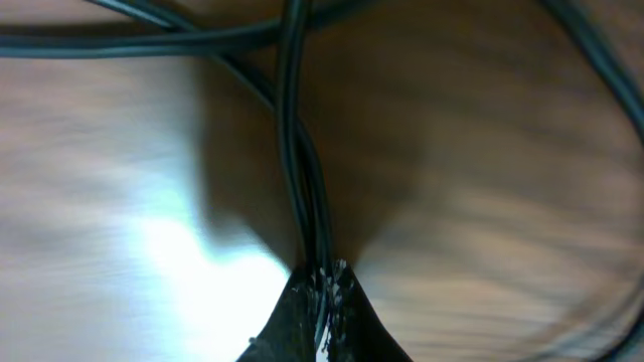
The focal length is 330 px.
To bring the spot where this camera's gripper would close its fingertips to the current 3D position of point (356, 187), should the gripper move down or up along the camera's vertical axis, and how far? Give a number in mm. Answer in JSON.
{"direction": "up", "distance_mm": 33}

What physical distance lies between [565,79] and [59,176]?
127 mm

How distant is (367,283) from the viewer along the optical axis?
100 mm

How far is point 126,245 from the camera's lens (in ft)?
0.293

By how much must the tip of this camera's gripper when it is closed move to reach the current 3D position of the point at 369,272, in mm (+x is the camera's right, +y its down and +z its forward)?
(16, -7, 4)

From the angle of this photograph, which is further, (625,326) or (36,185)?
(625,326)

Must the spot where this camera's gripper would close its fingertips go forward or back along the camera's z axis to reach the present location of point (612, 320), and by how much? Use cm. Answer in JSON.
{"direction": "forward", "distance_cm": 2.1}

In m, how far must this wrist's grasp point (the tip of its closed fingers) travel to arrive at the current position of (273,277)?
0.015

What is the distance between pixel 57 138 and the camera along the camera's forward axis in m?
0.077

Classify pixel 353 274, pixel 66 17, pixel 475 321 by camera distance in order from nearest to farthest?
pixel 66 17
pixel 353 274
pixel 475 321

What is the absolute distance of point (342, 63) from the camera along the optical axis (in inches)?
2.95

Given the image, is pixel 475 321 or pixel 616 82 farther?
pixel 475 321

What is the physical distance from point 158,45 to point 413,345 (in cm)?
11.8

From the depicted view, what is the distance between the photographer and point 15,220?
8.4 cm

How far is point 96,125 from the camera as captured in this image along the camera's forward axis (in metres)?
0.076

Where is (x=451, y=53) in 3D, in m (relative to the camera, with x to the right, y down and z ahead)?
(0.031, -0.029, 0.076)

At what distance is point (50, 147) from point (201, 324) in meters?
0.065

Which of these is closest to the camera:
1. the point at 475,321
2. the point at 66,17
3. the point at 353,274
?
the point at 66,17

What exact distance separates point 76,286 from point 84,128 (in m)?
0.049

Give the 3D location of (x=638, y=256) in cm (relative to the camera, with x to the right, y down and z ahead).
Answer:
(10.3, 2.5, 10.5)

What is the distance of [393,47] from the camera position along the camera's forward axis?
0.074 metres

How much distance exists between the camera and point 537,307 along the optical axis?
0.362 feet

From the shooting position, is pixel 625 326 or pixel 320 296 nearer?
pixel 320 296

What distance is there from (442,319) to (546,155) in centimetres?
6.1

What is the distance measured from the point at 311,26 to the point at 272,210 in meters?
0.046

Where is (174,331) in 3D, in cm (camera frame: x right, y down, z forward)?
(-4.6, 4.8, 10.3)

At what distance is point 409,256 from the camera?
0.098m
